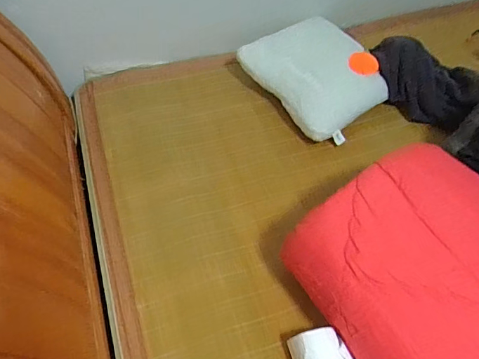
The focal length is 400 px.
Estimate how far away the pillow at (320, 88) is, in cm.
108.4
